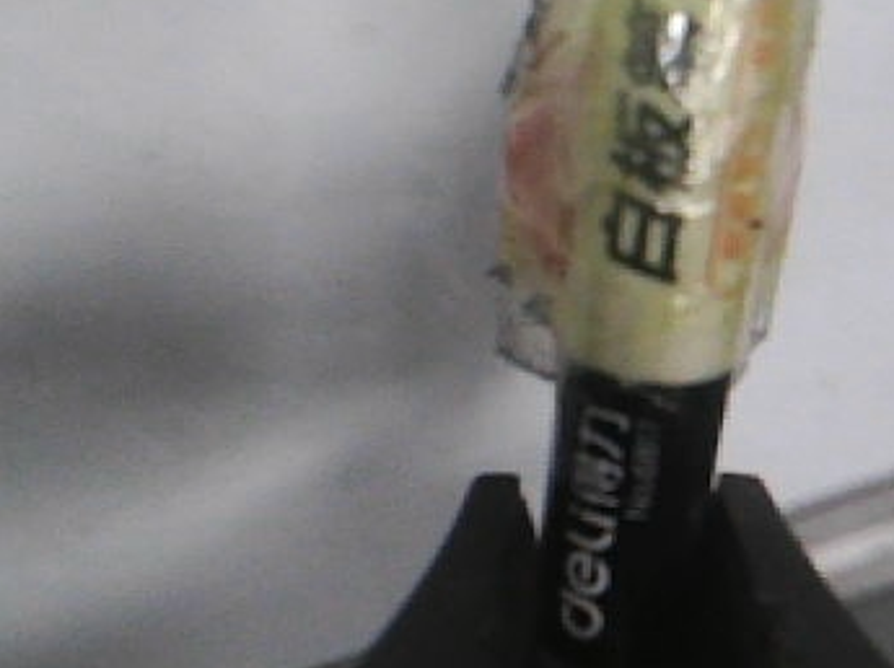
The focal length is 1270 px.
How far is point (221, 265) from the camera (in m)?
0.155
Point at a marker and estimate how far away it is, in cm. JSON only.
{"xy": [656, 78], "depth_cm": 9.1}
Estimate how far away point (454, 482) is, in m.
0.178
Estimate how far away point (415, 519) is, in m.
0.180
